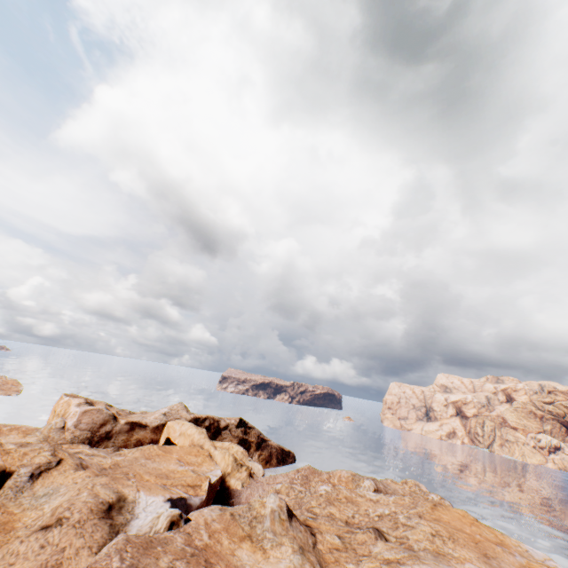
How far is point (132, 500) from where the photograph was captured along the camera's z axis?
2095 centimetres

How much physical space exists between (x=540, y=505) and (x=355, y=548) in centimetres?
9005

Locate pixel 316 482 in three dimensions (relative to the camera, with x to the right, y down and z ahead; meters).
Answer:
(4.74, 29.01, 41.53)

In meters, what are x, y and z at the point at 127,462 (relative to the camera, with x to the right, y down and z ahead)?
(-18.68, 21.33, 33.88)

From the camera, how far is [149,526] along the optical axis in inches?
721

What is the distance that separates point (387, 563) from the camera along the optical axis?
19.6 m

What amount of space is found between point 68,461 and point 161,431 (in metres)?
27.3

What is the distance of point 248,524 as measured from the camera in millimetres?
20672

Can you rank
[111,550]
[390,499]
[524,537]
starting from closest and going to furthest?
1. [111,550]
2. [390,499]
3. [524,537]

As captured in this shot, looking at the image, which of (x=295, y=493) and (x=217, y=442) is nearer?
(x=295, y=493)

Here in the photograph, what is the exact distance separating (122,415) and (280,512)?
47058 millimetres

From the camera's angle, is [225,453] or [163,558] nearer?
[163,558]

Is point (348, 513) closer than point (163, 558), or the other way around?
point (163, 558)

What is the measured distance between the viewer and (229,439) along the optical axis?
62.3 m

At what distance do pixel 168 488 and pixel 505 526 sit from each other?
70347mm

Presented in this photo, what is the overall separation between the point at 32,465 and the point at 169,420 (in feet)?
104

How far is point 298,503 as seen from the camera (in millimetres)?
30547

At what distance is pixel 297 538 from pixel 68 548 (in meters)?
14.2

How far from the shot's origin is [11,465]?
24.3 meters

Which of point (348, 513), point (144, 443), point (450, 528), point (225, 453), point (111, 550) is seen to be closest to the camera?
point (111, 550)

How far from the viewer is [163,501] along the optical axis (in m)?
21.1

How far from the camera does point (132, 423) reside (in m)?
49.2

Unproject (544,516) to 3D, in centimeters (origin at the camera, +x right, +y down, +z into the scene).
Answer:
(6116, 5470, 6669)
